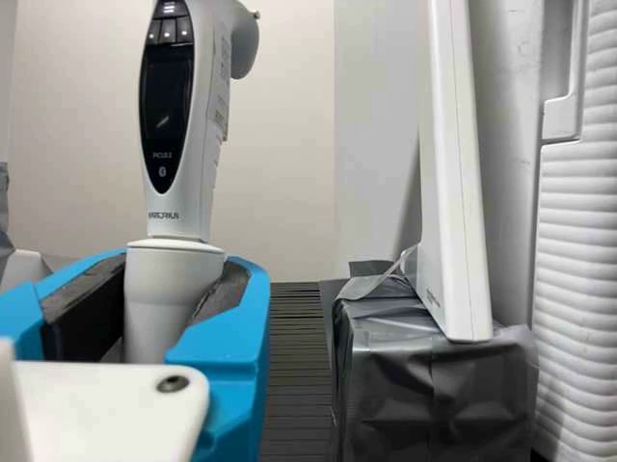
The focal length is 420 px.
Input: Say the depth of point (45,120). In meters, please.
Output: 1.008 meters
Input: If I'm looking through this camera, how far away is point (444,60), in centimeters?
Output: 21.5 centimeters
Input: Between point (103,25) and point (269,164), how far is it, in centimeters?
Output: 49.2 centimeters
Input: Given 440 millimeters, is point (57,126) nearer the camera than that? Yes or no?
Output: no
